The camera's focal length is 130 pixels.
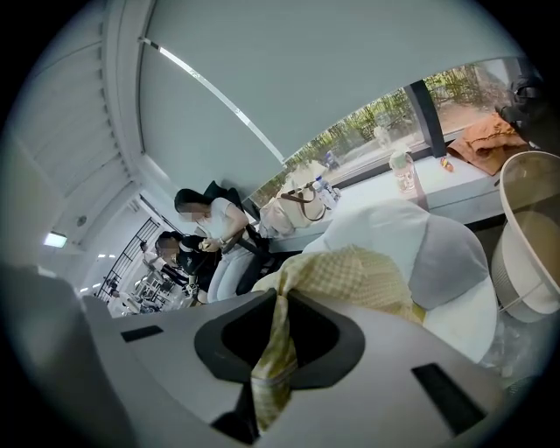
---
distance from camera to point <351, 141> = 0.862 metres
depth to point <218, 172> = 1.148 metres
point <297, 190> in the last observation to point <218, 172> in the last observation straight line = 0.810 metres
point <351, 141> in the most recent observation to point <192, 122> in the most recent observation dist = 1.284 metres
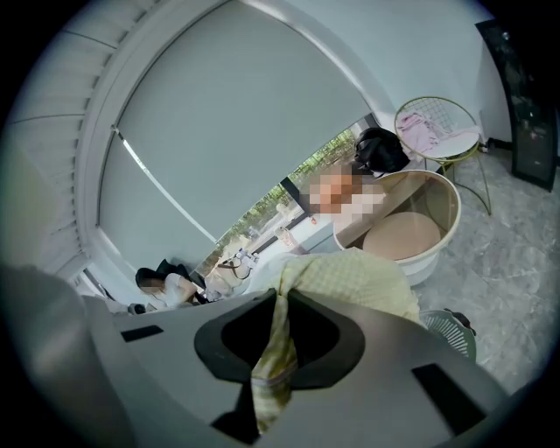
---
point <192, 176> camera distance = 0.923 metres
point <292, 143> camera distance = 0.843 metres
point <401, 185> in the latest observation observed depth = 0.664 metres
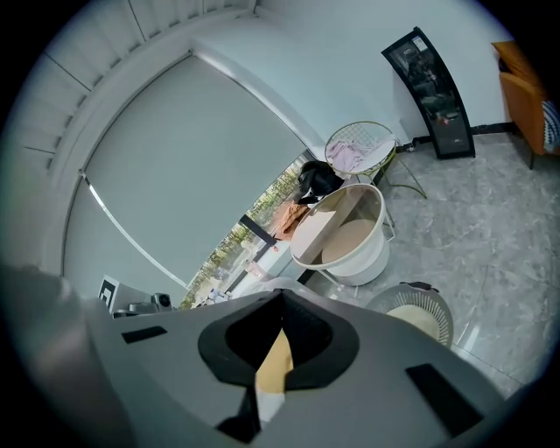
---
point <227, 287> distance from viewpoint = 1.245 metres
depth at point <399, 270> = 0.601 metres
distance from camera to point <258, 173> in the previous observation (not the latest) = 0.931 metres
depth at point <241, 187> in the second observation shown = 0.975 metres
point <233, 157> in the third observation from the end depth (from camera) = 0.944 metres
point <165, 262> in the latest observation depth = 0.930 metres
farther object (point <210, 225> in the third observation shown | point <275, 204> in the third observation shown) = point <275, 204> in the third observation shown
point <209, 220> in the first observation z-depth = 0.979 metres
